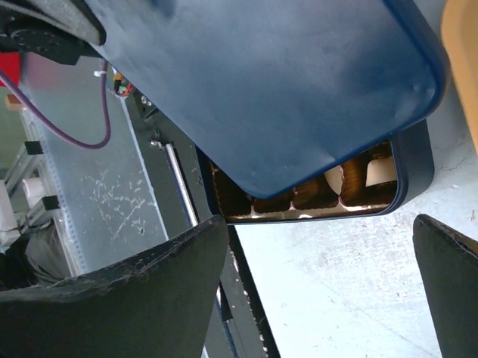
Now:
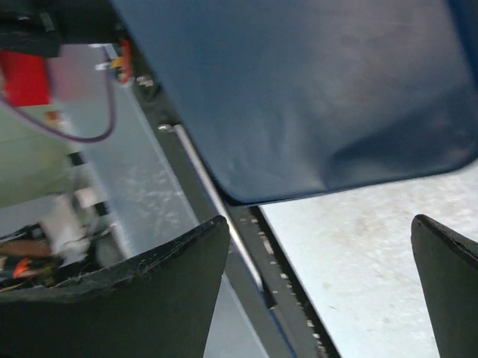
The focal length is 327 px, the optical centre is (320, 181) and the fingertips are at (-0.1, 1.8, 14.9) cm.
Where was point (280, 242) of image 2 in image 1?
[247, 263]
